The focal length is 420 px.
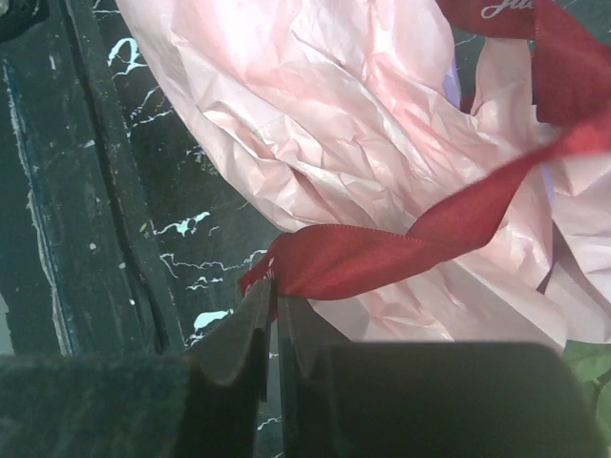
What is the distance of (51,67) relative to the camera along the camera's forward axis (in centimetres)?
31.1

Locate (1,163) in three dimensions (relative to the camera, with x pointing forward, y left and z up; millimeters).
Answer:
(317, 245, 53)

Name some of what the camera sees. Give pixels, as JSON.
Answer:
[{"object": "ribbon", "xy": [370, 254]}]

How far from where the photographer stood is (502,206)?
0.17 m

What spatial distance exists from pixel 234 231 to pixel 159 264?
6.1cm

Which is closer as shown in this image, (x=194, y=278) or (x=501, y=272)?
(x=501, y=272)

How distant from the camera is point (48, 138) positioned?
308 mm

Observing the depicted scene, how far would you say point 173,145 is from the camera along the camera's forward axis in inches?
10.98

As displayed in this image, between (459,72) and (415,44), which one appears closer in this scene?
(415,44)

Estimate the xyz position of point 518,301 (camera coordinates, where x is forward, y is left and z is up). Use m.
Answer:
(0.153, -0.076, -0.026)

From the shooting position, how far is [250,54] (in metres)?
0.19

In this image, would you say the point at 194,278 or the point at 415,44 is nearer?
the point at 415,44

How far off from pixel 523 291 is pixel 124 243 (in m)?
0.25

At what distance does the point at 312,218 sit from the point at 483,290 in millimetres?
72

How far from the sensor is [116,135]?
0.29 meters

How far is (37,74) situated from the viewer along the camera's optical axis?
0.31 metres

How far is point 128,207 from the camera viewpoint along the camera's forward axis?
0.948ft

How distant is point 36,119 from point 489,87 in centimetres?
32.0
